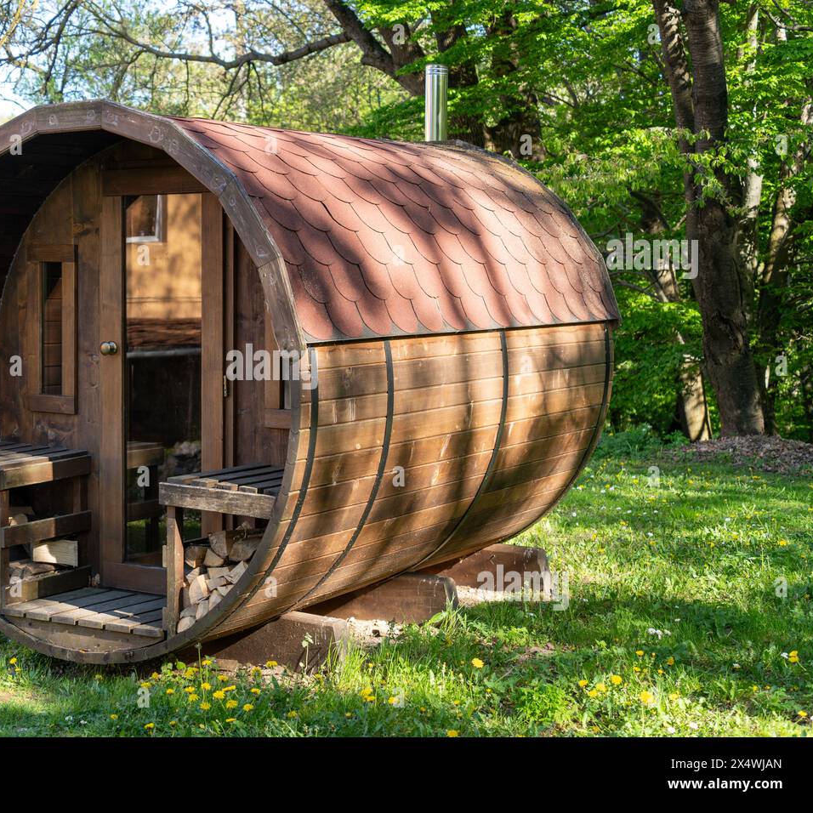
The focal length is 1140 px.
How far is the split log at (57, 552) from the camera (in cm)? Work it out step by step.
Edges: (31, 553), (78, 553)
Actual size: about 28.4 cm
Size in pixels = 78 - 31 = 47 px
Depth = focal length * actual size / size in pixels = 1140 * 28.4 / 47 = 688.9 cm
